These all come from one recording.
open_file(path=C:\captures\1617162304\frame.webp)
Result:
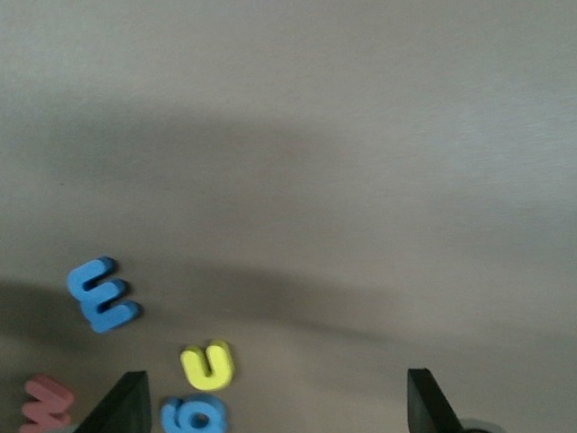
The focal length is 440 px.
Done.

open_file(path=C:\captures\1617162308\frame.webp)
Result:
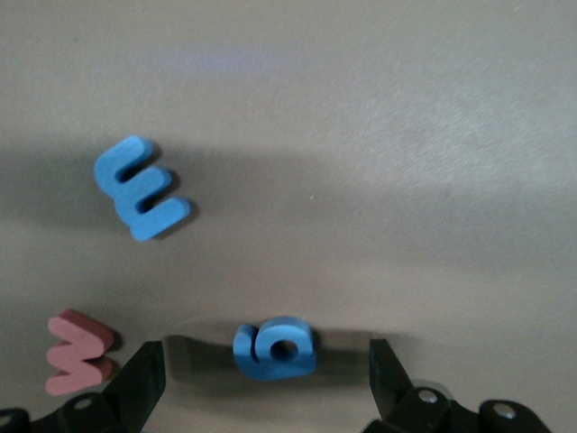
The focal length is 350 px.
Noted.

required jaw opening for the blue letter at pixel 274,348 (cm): 3.4
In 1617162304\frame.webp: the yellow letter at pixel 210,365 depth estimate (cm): 24.0
